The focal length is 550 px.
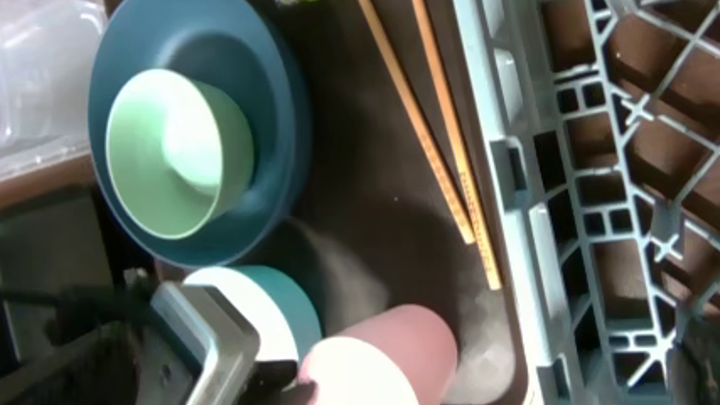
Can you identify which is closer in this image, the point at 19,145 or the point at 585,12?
the point at 585,12

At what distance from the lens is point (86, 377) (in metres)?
0.083

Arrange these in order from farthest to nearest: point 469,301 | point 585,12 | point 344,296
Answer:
point 344,296 → point 469,301 → point 585,12

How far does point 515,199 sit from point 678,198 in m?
0.103

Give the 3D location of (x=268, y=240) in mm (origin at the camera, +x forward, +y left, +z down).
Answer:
(416, 67, 28)

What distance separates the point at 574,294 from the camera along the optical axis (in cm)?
28.4

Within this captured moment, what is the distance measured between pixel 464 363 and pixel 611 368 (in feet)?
0.298

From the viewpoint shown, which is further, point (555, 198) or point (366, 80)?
point (366, 80)

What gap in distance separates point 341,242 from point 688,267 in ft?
0.694

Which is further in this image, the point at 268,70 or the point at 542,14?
the point at 268,70

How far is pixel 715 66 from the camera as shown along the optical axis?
248mm

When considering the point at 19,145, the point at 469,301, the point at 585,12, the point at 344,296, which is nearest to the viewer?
the point at 585,12

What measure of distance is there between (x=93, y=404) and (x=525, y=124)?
0.198 meters

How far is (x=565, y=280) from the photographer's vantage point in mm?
281

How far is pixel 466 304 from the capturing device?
33.9 cm

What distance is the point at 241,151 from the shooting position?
38.2 centimetres

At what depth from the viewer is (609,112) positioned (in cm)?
26.7

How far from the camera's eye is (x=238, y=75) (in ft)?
1.324

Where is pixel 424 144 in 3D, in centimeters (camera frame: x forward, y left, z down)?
(33.2, -4.0, -3.6)

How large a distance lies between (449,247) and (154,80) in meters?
0.236

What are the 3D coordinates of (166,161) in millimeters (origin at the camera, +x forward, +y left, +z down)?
(446, 154, -34)

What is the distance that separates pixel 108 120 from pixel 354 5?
0.670 feet

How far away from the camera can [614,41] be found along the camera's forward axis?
0.269 metres
